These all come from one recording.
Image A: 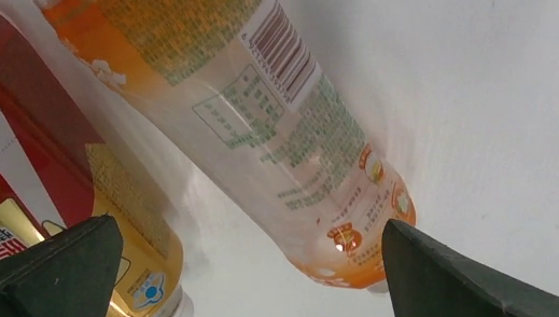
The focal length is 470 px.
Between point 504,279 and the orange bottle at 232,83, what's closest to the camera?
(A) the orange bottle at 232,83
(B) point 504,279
(B) point 504,279
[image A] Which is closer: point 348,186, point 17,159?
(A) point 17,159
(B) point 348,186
(A) point 17,159
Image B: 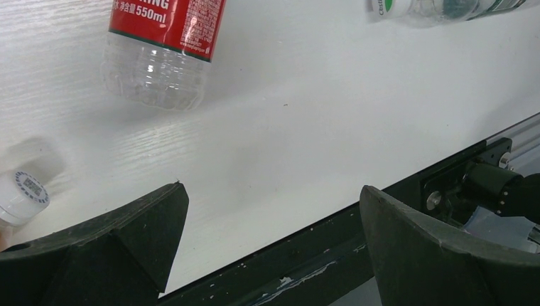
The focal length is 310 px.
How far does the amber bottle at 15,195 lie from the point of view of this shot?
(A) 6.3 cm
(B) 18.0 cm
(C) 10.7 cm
(B) 18.0 cm
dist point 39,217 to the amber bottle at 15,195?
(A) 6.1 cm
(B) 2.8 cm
(A) 6.1 cm
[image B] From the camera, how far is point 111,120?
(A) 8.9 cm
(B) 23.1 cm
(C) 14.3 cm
(B) 23.1 cm
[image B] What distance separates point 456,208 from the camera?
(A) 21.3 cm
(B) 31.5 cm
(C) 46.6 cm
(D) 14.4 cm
(C) 46.6 cm
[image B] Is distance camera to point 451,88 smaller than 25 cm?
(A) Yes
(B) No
(B) No
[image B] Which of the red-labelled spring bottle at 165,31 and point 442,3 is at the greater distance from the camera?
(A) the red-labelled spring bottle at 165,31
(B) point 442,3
(B) point 442,3
